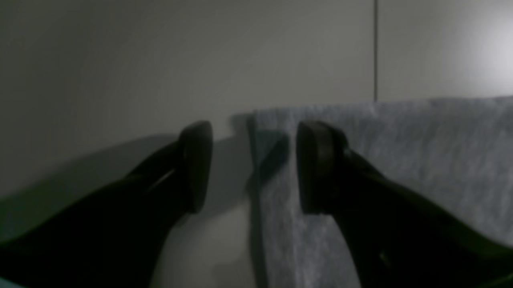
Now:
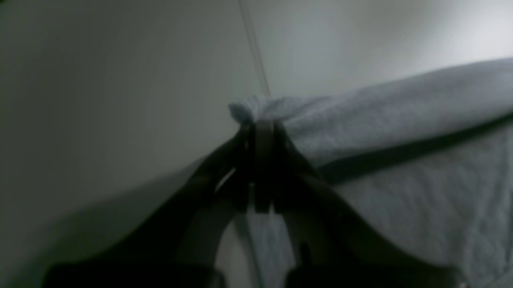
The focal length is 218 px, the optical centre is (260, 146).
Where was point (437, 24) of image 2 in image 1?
out of view
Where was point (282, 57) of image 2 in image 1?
[419, 79]
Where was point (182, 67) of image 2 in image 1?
[264, 76]
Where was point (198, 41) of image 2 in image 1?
[293, 32]
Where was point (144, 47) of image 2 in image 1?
[208, 33]
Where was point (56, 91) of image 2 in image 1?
[82, 90]
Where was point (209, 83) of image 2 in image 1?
[300, 109]
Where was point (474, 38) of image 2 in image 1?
out of view
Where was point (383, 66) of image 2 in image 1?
out of view
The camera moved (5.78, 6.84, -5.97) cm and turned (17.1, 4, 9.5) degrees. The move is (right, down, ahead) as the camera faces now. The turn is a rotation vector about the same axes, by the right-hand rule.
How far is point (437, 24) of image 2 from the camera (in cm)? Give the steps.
Same point in image 1: out of view, so can't triangulate
Depth by eye ≈ 21.6 cm
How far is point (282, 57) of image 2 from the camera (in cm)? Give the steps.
Same point in image 1: (419, 79)
Lens distortion: small
With the camera's turn undone = (419, 79) rotated by (-17.1, -4, -9.5) degrees = (382, 126)
Disparity in x = 382 - 282 = 100 px
Pixels from centre = 382 - 260 = 122 px
Depth = (focal length · move right - pixels from centre · move ahead) / disparity = (218 · 5.78 - 122 · (-5.97)) / 100 = (1260.04 - (-728.34)) / 100 = 1988.38 / 100 = 19.9 cm
